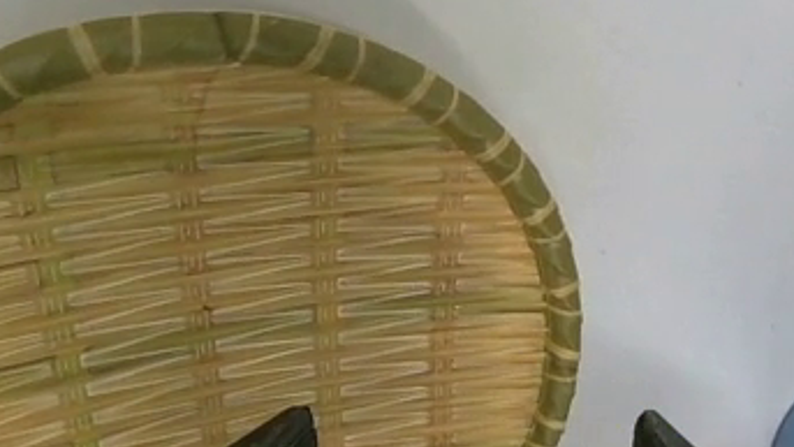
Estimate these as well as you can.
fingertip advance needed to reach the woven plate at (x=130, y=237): 40 mm
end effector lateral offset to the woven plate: left by 66 mm
